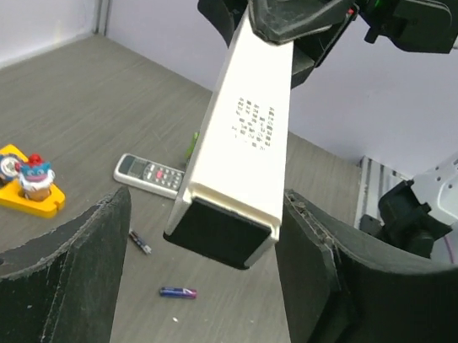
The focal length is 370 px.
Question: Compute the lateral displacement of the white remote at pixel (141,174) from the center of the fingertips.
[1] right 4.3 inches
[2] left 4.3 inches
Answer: [2] left 4.3 inches

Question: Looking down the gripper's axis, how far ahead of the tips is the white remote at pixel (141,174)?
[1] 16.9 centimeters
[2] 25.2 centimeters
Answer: [2] 25.2 centimeters

